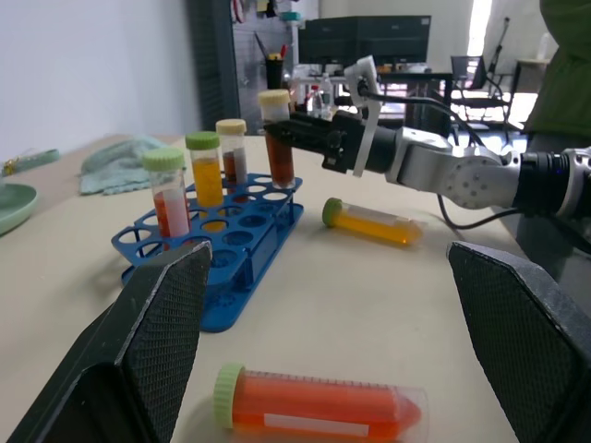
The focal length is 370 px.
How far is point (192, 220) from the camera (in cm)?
38.9
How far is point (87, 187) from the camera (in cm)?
56.3
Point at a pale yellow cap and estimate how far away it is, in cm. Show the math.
Pixel: (233, 126)
Endpoints: (216, 127), (246, 127)
Apparent size = 246 - 216 = 30 px
Physical size: about 3.4 cm
Depth = focal length * physical size / apparent size = 370 * 3.4 / 30 = 41.9 cm
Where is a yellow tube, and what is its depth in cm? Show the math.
Pixel: (391, 228)
Endpoints: (323, 210), (421, 234)
Apparent size = sqrt((421 - 323)^2 + (234 - 210)^2) = 101 px
Physical size: about 11.1 cm
Depth = focal length * physical size / apparent size = 370 * 11.1 / 101 = 40.7 cm
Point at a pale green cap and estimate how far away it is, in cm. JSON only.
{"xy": [226, 380], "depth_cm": 19.9}
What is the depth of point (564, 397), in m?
0.06
